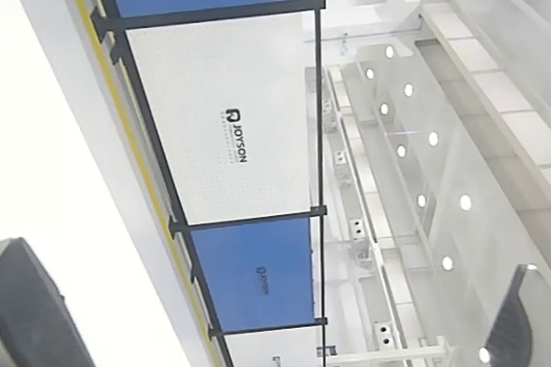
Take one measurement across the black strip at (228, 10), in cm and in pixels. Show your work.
Actual span ~ 97.2 cm
Opposite edges: (100, 25), (326, 0)
Apparent span = sqrt((326 - 100)**2 + (25 - 0)**2) = 227 px
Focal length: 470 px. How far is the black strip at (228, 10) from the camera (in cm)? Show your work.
Distance from the camera = focal length * actual span / apparent span = 470 * 97.2 / 227 = 201.3 cm
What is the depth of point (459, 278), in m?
5.404
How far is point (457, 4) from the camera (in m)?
5.133
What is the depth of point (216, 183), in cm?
253.4
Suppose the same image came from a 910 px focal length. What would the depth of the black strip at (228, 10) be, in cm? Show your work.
Distance from the camera = focal length * actual span / apparent span = 910 * 97.2 / 227 = 389.7 cm
